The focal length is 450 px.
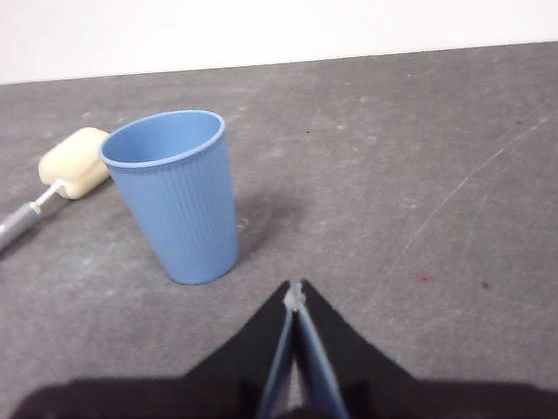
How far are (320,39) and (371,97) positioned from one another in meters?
0.212

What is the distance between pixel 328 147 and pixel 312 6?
13.15 inches

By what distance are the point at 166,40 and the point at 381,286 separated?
665 mm

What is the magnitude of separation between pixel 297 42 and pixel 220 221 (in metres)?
0.519

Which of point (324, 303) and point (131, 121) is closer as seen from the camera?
point (324, 303)

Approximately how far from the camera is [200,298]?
1.045 feet

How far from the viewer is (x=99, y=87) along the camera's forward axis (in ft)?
2.661

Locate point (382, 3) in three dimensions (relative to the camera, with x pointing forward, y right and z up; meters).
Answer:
(0.670, 0.155, 0.309)

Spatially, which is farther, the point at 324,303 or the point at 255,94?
the point at 255,94

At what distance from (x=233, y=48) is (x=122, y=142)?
0.517 m

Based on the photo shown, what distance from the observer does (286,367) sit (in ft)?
0.356

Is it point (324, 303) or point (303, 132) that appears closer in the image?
point (324, 303)

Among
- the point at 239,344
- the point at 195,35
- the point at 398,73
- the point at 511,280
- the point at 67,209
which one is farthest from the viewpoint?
the point at 195,35

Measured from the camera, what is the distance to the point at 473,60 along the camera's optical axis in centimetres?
61.9

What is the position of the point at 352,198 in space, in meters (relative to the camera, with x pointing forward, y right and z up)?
(0.389, 0.064, 0.010)

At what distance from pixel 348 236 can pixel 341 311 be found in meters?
0.076

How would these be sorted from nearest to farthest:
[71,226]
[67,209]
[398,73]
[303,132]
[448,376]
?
[448,376] < [71,226] < [67,209] < [303,132] < [398,73]

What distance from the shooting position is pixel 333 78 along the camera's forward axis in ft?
2.142

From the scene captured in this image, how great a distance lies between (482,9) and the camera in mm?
637

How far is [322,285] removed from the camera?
0.308m

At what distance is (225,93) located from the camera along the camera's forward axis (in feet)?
2.213

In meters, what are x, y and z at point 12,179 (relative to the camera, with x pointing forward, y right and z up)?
(0.541, -0.311, 0.035)

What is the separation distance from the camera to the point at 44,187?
508mm
